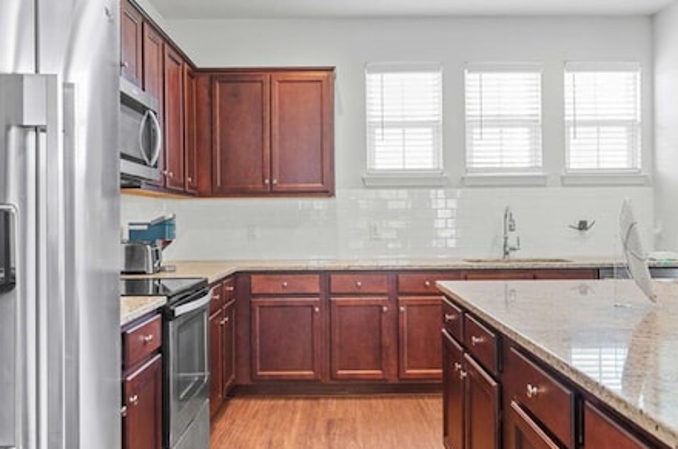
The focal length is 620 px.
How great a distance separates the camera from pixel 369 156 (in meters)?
4.91

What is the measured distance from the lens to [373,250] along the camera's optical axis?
194 inches

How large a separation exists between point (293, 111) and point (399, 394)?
2.15 metres

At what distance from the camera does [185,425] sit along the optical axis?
271cm

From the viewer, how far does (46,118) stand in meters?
1.00

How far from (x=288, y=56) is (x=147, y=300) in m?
2.99

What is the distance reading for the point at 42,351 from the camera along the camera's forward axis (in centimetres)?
104

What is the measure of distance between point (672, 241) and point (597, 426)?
4.09m

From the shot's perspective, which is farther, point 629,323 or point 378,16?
point 378,16

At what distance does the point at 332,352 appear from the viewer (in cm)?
424

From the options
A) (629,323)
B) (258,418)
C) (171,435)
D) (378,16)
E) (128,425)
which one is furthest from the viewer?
(378,16)

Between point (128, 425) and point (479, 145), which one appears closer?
point (128, 425)

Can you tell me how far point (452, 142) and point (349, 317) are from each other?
1685mm

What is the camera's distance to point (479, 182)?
16.2 feet

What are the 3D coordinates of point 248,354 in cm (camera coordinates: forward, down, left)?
(421, 88, 61)

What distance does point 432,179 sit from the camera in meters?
4.91

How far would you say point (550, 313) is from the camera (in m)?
1.93

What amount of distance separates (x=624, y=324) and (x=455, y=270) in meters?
2.53

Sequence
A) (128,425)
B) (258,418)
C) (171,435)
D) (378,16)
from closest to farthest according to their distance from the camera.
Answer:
(128,425) → (171,435) → (258,418) → (378,16)

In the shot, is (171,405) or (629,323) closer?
(629,323)

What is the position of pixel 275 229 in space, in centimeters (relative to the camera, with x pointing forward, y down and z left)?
(488, 4, 51)

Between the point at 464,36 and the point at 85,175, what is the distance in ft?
13.7

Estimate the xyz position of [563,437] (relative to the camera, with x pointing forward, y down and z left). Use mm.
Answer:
(1361, 466, -491)
